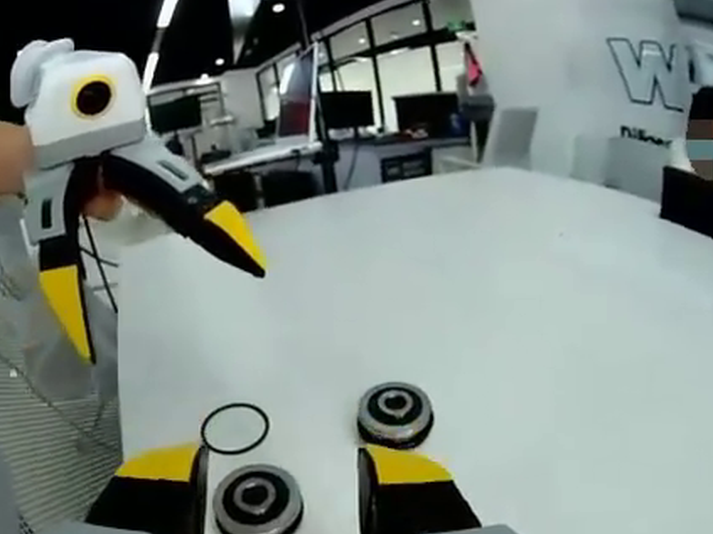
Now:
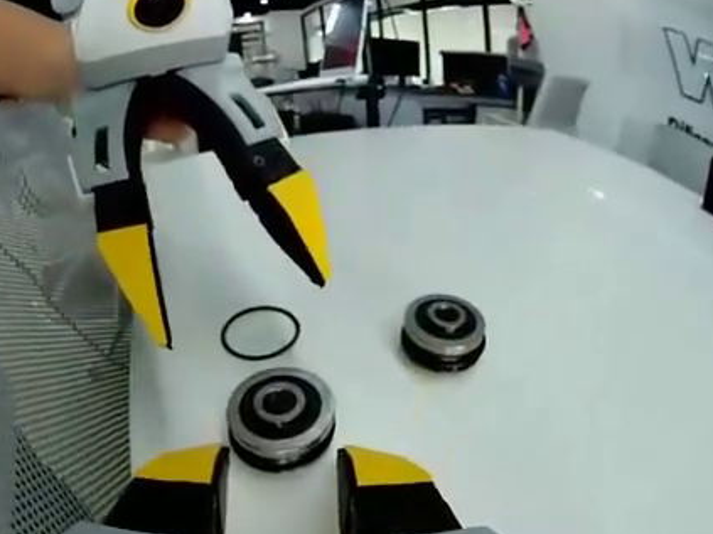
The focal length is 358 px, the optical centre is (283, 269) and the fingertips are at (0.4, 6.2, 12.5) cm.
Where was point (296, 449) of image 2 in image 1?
[271, 531]
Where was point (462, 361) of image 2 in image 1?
[413, 441]
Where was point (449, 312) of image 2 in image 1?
[397, 400]
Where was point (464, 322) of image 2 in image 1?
[411, 407]
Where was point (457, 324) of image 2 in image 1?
[405, 410]
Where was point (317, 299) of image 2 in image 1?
[281, 390]
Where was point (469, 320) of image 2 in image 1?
[416, 405]
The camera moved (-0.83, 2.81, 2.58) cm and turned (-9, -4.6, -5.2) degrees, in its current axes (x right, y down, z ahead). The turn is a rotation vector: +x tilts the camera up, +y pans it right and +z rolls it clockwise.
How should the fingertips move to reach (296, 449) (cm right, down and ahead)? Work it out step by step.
In image 1: (271, 531)
Lens distortion: too large to triangulate
Depth by eye ≈ 11.4 cm
Right of the camera ≈ 0.4 cm
Down from the camera ≈ 6.3 cm
From the fingertips = (right, down, depth) - fingertips = (0.4, 6.3, 11.4) - (0.4, 6.2, 12.5) = (0.0, 0.1, -1.1) cm
Between the fingers? yes
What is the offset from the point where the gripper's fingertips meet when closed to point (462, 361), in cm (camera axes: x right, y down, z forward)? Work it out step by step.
In image 1: (413, 441)
Lens distortion: too large to triangulate
Depth by eye ≈ 14.7 cm
Right of the camera ≈ 8.3 cm
Down from the camera ≈ 4.3 cm
From the fingertips = (right, down, depth) - fingertips = (8.3, 4.3, 14.7) - (0.4, 6.2, 12.5) = (7.9, -1.9, 2.2) cm
Between the fingers? no
